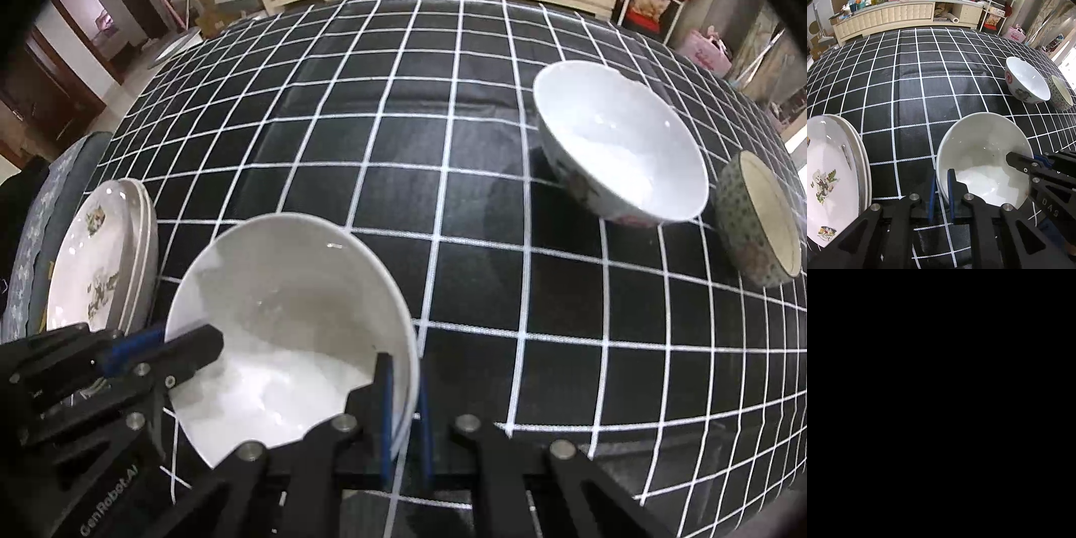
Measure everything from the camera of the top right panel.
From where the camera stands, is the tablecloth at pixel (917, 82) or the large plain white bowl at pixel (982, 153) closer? the large plain white bowl
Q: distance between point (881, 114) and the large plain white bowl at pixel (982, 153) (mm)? roughly 157 millimetres
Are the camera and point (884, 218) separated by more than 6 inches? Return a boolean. false
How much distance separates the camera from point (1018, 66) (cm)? roughly 21.2 centimetres
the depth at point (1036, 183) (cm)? roughly 7.4 centimetres
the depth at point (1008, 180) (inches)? roughly 5.4 inches
